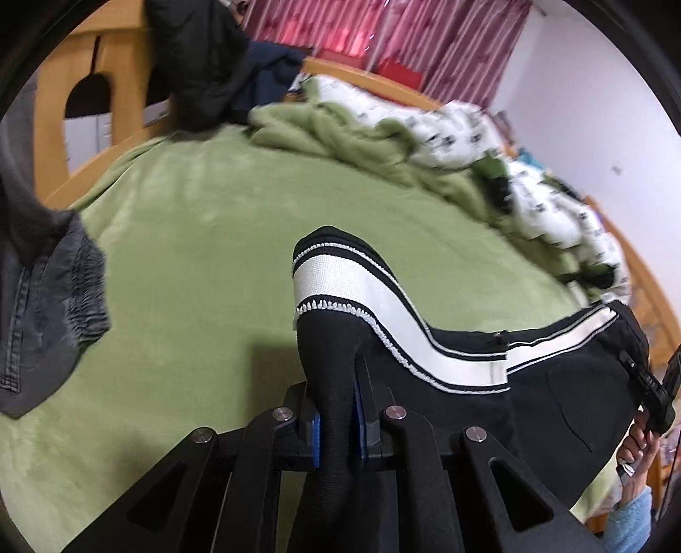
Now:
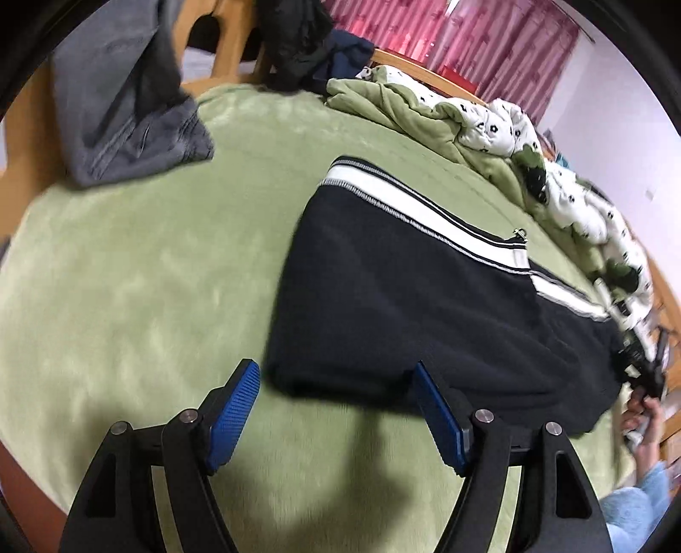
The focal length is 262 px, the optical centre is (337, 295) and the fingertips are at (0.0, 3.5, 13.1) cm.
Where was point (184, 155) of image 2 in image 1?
[80, 344]
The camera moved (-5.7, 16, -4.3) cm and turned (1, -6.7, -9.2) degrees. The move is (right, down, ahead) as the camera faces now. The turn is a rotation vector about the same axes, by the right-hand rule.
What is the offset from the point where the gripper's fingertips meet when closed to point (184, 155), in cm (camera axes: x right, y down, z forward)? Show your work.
In image 1: (80, 344)
Lens distortion: too large to triangulate
Estimated depth ~ 21.8 cm
Right of the camera ~ -16.5 cm
Down from the camera ~ -15.1 cm
Offset = (right, down, depth) - fingertips = (-16.5, -15.1, 21.8) - (0.0, 3.5, 13.1) = (-16.5, -18.6, 8.7) cm
If I closed now, would that point be between the fingertips? no
